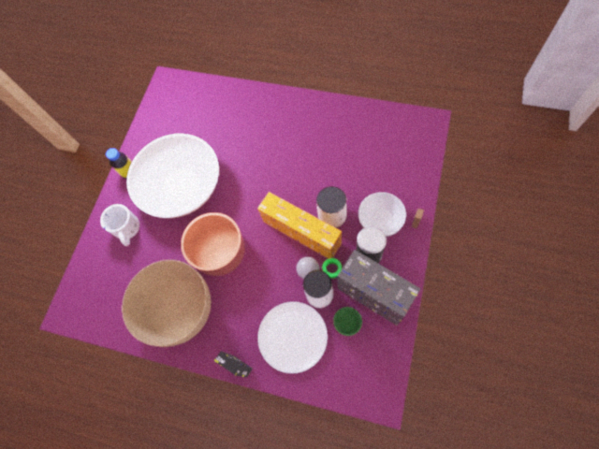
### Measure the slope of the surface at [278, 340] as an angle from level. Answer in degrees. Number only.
0

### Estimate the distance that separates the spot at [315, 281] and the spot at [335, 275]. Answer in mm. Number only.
119

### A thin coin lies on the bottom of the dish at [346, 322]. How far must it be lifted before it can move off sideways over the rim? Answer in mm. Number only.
27

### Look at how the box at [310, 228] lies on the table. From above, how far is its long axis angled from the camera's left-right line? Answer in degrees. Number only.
32

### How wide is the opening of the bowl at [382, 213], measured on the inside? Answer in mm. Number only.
114

